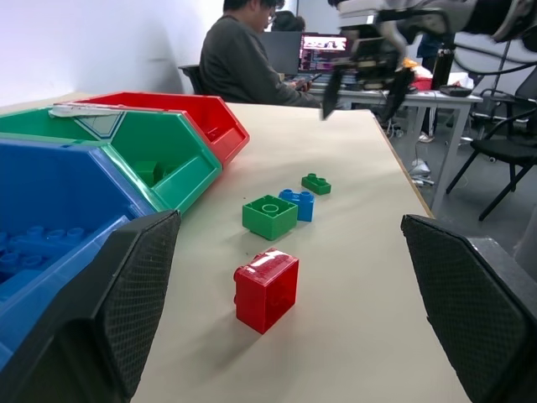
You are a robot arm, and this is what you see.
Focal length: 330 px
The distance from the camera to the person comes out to 1.04 m.
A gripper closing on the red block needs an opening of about 0.05 m.
